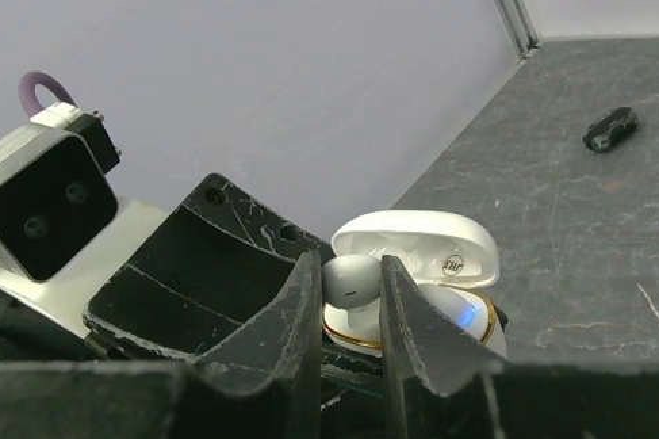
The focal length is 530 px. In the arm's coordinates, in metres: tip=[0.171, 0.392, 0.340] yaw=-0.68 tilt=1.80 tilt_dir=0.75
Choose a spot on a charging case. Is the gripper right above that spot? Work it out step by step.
Charging case: at (447, 251)
Where the gripper would land: (354, 268)
Offset right in the picture ~ 0.025 m
Offset up in the picture ~ 0.002 m
Picture right, in the arm's axes = (cos(yaw), sin(yaw)) = (cos(-0.68), sin(-0.68)) = (0.778, -0.629)
Picture up, in the arm's axes = (-sin(yaw), cos(yaw)) = (0.629, 0.778)
Move = offset right * picture right + offset up * picture up = 0.025 * (0.778, -0.629) + 0.002 * (0.629, 0.778) = (0.021, -0.014) m
Target = tip + move = (0.171, 0.392) + (0.021, -0.014) = (0.192, 0.378) m
Length of the move = sqrt(0.021**2 + (-0.014)**2) = 0.025 m
Lined up (within 0.02 m)? 0.025 >= 0.02, so no
